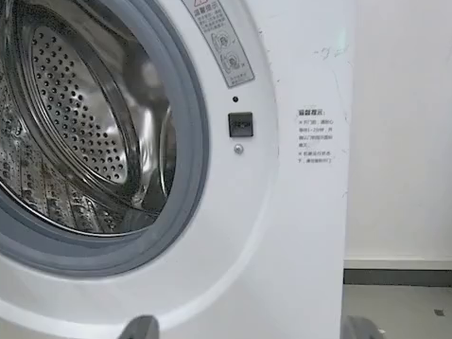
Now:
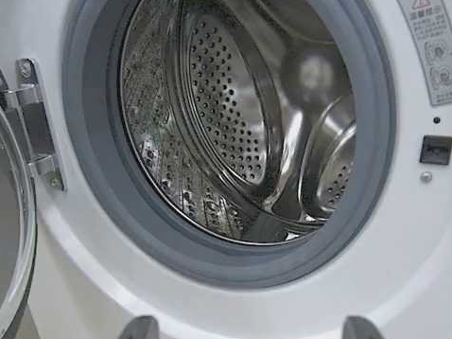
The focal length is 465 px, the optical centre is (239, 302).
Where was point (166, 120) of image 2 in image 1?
[20, 131]
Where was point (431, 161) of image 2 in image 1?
[239, 135]
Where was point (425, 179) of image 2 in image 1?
[238, 151]
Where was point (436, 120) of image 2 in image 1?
[235, 99]
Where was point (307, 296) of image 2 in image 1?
[167, 271]
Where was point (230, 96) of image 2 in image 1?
[80, 101]
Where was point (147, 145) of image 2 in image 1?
[2, 157]
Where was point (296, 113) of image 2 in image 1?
[145, 111]
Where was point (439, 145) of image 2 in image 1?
[242, 120]
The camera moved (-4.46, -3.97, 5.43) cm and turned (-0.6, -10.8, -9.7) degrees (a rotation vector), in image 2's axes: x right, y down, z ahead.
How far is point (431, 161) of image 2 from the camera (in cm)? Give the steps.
In image 1: (239, 135)
Lens distortion: small
Corrected for the turn = (239, 135) rotated by (0.6, 10.8, 9.7) degrees = (357, 135)
Parallax in x = 357 - 431 = -74 px
Pixels from centre = 357 - 239 = 118 px
Depth = (focal length * move right - pixels from centre * move ahead) / parallax = (465 * (-4.46) - 118 * 5.43) / (-74) = (-2073.9 - 640.74) / (-74) = -2714.64 / (-74) = 36.7 cm
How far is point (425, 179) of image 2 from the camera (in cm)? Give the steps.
In image 1: (238, 151)
Lens distortion: small
Corrected for the turn = (238, 151) rotated by (0.6, 10.8, 9.7) degrees = (353, 152)
Parallax in x = 353 - 425 = -72 px
Pixels from centre = 353 - 239 = 114 px
Depth = (focal length * move right - pixels from centre * move ahead) / parallax = (465 * (-4.46) - 114 * 5.43) / (-72) = (-2073.9 - 619.02) / (-72) = -2692.92 / (-72) = 37.4 cm
